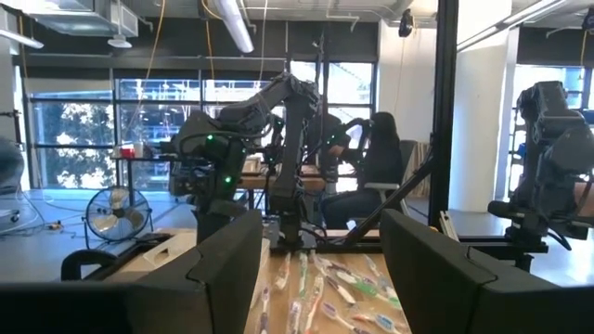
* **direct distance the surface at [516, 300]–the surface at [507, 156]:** 4.67 meters.
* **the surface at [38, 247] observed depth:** 2.89 meters.
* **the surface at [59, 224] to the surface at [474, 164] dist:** 5.18 meters.
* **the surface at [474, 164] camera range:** 3.89 meters.
